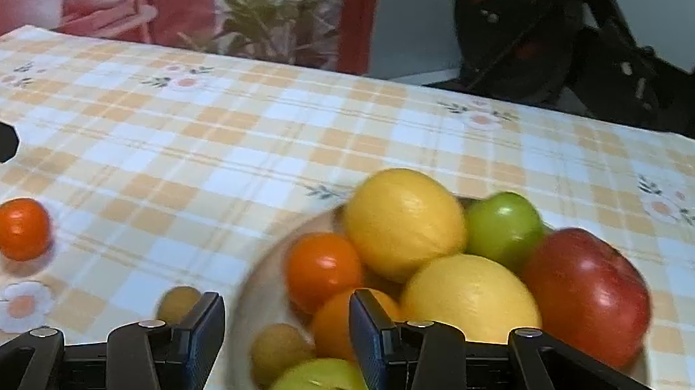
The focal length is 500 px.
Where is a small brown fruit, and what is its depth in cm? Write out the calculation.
Position in the image: (277, 349)
Edges: (250, 372), (302, 332)
Apparent span = sqrt((302 - 250)^2 + (372 - 332)^2) = 66 px
True span ≈ 2.7 cm
Distance = focal length * true span / apparent span = 500 * 2.7 / 66 = 20.5 cm
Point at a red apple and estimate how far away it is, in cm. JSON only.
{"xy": [587, 295], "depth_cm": 17.0}
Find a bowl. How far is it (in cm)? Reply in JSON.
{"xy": [243, 318], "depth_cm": 21.4}
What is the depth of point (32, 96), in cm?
44.0
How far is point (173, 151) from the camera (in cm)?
35.9
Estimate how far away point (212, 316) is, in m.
0.12
